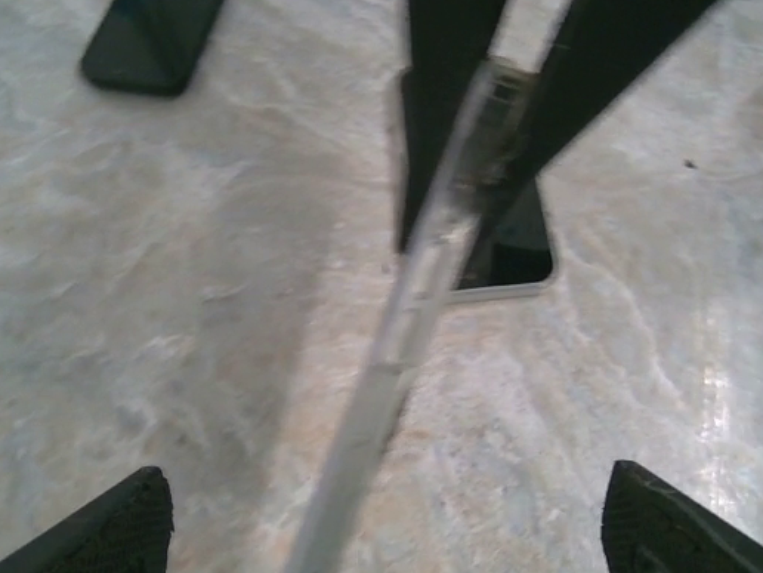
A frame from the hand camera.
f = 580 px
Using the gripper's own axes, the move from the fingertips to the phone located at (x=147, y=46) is 6.0 inches left, 1.8 inches up and 13.1 inches forward.
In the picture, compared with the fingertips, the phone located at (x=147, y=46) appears higher.
